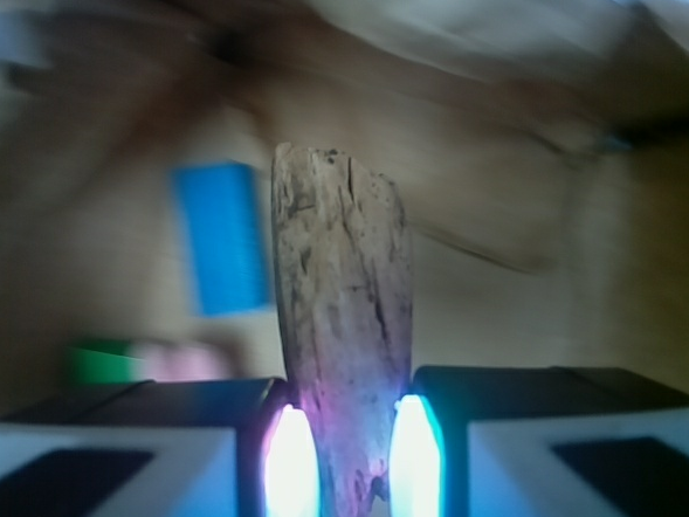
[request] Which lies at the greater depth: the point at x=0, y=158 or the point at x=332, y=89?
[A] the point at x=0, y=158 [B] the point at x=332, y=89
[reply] B
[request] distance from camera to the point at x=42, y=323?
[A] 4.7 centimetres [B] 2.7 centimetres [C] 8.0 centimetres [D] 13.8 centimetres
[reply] D
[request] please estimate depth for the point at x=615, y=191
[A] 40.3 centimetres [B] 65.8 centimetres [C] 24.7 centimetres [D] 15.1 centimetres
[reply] D
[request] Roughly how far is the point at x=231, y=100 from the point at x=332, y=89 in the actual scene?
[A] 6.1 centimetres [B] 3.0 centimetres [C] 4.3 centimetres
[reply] C
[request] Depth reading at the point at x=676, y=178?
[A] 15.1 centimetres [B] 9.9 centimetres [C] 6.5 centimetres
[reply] A
